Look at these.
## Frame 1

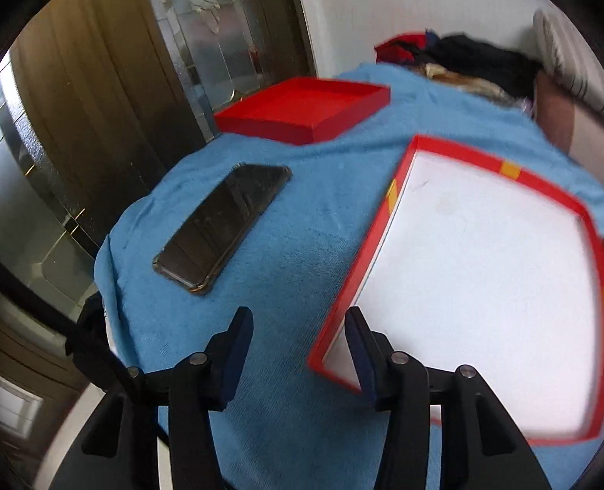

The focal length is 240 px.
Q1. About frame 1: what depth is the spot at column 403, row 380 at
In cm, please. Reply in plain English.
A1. I'd say 6.2 cm.

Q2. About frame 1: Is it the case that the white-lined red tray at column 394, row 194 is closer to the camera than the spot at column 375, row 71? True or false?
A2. true

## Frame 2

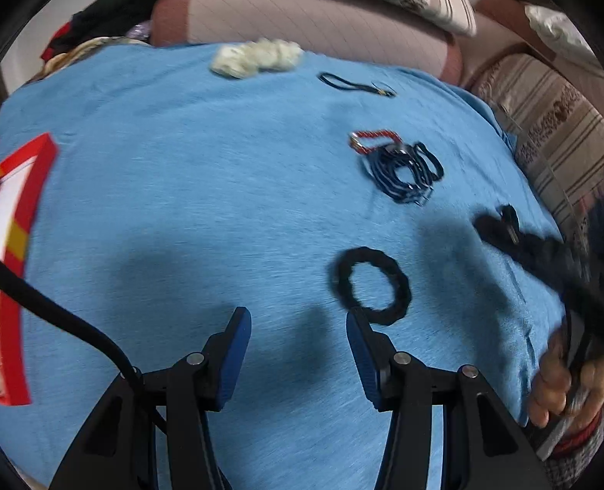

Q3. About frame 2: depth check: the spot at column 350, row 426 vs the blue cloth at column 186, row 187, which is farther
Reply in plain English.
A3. The blue cloth at column 186, row 187, it's more distant.

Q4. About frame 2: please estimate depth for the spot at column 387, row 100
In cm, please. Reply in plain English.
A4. The camera is 29.5 cm from the spot at column 387, row 100.

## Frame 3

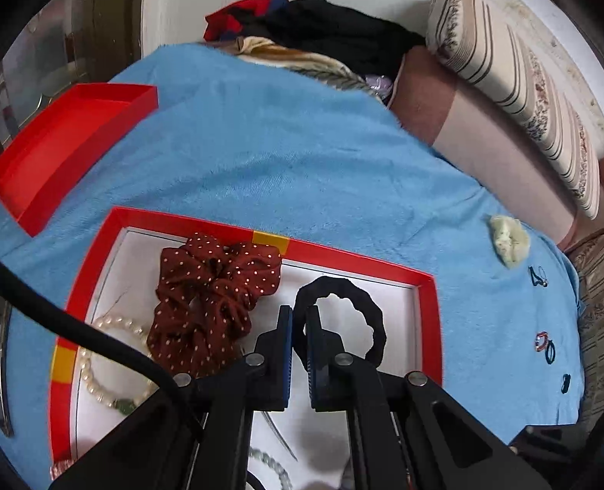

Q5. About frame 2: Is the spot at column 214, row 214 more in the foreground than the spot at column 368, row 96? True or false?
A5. true

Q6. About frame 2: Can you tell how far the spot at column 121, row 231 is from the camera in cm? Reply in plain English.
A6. It's about 13.3 cm away.

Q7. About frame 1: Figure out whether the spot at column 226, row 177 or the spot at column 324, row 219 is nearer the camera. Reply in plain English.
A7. It looks like the spot at column 324, row 219 is nearer.

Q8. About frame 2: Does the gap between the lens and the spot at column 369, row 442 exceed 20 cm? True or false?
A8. false

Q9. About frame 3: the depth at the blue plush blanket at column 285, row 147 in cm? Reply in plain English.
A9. Estimated at 24.0 cm.

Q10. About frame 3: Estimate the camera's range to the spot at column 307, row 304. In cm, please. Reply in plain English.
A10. It's 11.8 cm away.

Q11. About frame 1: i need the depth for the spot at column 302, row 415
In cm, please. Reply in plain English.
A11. Roughly 11.5 cm.

